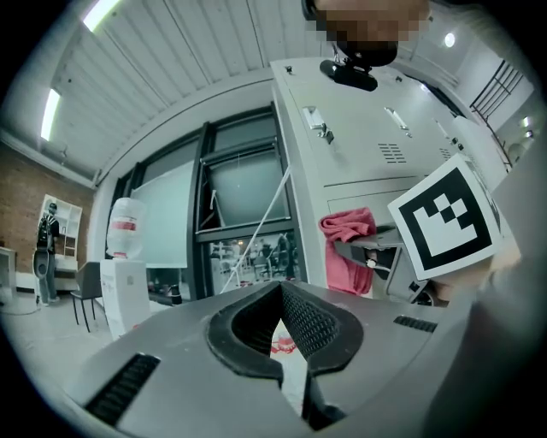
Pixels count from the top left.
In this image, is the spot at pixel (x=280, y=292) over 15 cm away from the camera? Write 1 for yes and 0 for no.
0
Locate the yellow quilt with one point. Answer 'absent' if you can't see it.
absent
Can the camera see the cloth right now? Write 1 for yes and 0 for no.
1
